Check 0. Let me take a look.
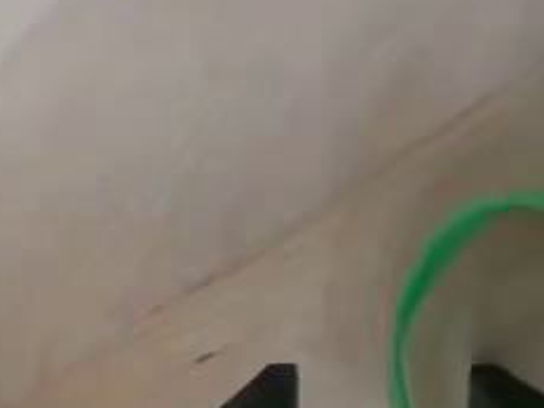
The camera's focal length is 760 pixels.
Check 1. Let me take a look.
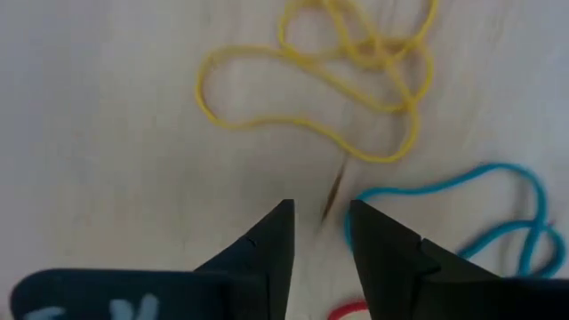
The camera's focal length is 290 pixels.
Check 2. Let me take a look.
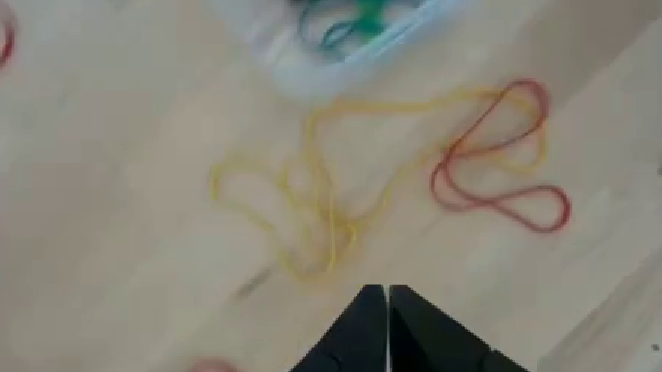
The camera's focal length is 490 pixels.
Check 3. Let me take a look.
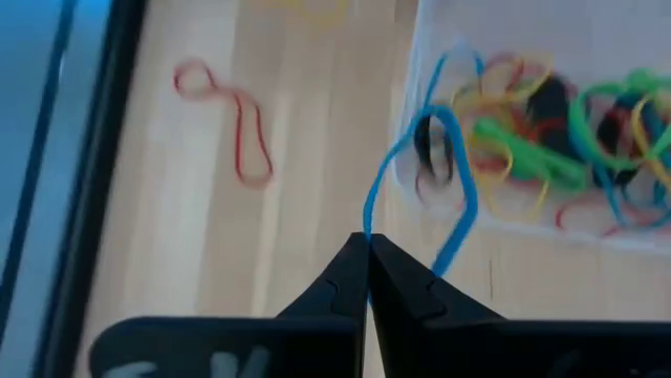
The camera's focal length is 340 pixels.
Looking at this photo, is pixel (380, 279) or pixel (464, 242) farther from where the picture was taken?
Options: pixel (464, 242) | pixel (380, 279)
pixel (464, 242)
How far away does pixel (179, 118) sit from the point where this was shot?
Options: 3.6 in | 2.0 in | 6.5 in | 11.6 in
11.6 in
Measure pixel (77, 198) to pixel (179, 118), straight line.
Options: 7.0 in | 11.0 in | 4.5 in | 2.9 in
4.5 in
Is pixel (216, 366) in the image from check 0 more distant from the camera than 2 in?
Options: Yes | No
Yes
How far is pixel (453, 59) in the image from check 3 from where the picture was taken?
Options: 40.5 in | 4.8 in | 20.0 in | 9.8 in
9.8 in
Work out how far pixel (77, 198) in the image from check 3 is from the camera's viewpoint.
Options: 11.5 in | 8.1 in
11.5 in
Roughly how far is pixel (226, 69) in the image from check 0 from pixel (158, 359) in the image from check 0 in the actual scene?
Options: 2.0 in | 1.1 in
2.0 in
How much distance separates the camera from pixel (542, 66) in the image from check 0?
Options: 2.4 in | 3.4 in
3.4 in
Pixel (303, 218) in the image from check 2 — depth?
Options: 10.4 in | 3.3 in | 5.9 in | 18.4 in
10.4 in
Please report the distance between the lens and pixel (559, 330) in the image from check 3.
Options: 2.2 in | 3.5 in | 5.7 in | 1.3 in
1.3 in
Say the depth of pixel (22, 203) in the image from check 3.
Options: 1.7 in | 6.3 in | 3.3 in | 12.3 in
12.3 in
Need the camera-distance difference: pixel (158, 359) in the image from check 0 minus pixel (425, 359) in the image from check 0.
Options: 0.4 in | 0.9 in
0.9 in
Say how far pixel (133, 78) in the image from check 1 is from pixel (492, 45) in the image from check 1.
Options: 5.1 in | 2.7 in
5.1 in
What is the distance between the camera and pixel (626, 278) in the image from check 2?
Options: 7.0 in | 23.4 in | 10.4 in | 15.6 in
10.4 in
